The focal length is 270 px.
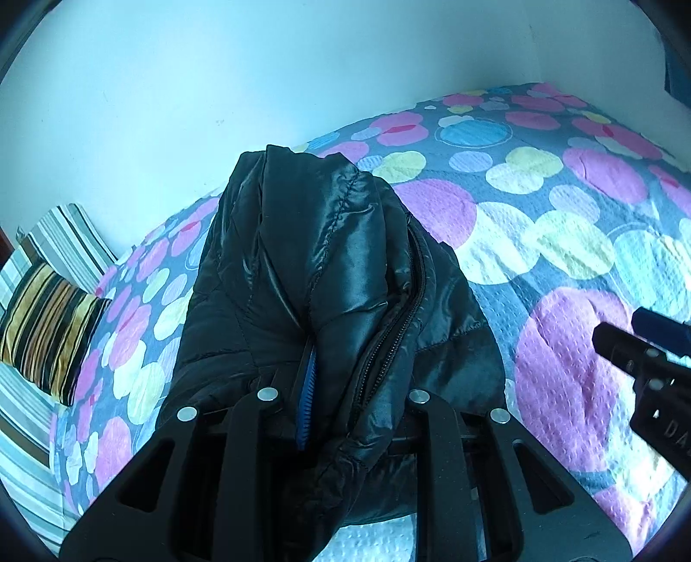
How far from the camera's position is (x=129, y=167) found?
0.654 metres

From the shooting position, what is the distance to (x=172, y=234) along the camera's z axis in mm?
662

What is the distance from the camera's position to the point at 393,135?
0.536 m

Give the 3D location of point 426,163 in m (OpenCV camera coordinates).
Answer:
(0.133, -0.196, 0.408)

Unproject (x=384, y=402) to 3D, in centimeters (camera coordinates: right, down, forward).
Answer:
(1.1, 3.7, 7.3)

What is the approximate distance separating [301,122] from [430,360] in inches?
30.54

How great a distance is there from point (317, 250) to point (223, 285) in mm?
65

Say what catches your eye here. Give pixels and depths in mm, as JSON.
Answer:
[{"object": "bundled black puffer jacket", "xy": [311, 281], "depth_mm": 110}]

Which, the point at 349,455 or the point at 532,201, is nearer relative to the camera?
the point at 349,455

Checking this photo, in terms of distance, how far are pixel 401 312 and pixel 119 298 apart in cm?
87.8

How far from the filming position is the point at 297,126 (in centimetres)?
69.3

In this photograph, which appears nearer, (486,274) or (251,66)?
(486,274)

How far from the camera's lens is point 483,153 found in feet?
1.224

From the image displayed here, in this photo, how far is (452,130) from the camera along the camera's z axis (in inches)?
18.46

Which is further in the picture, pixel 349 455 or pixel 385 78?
pixel 385 78

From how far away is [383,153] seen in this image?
1.595 feet

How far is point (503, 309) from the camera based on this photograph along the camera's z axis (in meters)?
0.198

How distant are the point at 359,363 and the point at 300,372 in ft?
0.069
